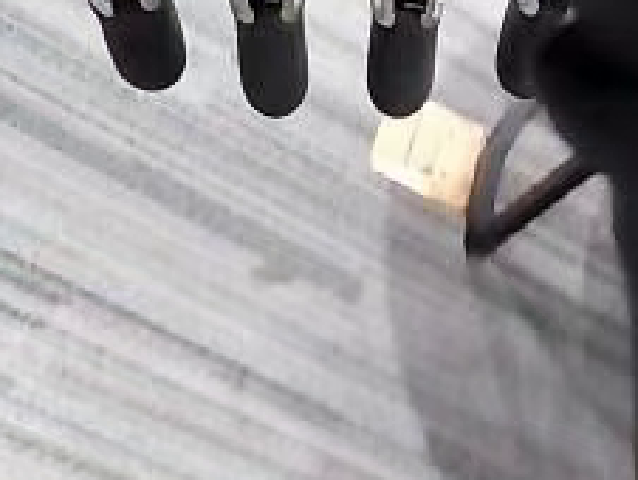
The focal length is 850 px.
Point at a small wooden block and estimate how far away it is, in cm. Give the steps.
Position in the image: (424, 151)
Opposite edges: (383, 126), (472, 171)
Span in the image = √((472 - 383)² + (171 - 126)²) = 100 px
True span ≈ 9.0 cm
Depth = focal length · true span / span in the image = 850 · 9.0 / 100 = 76.5 cm
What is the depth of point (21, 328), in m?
0.575
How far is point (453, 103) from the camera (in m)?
0.797
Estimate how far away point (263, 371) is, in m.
0.627
